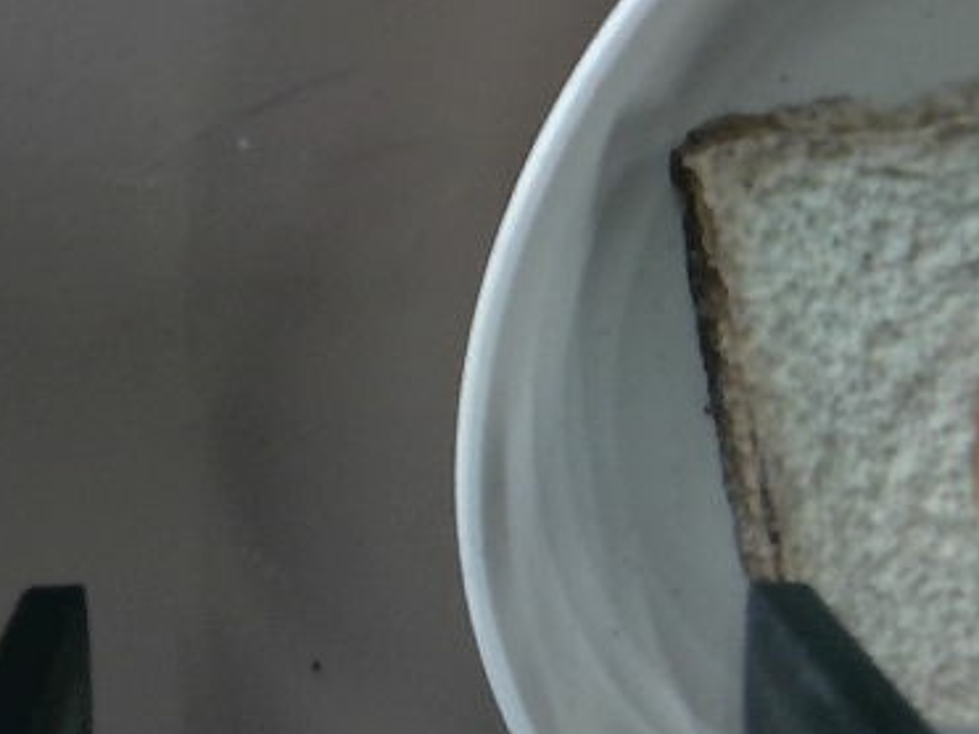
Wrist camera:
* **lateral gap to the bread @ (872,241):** 6 cm right
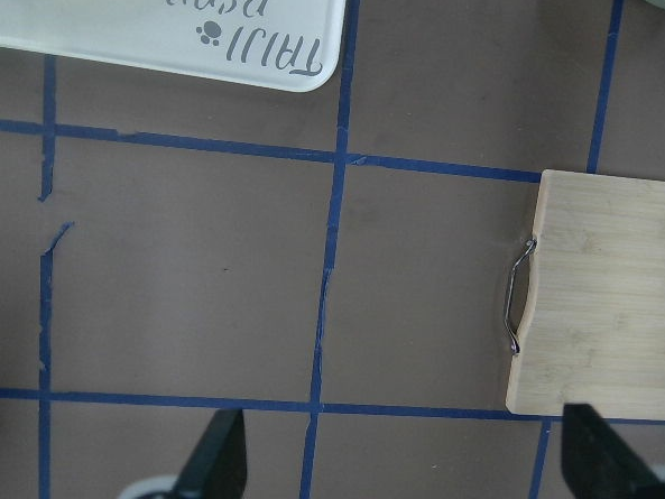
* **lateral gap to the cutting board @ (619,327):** 23 cm right
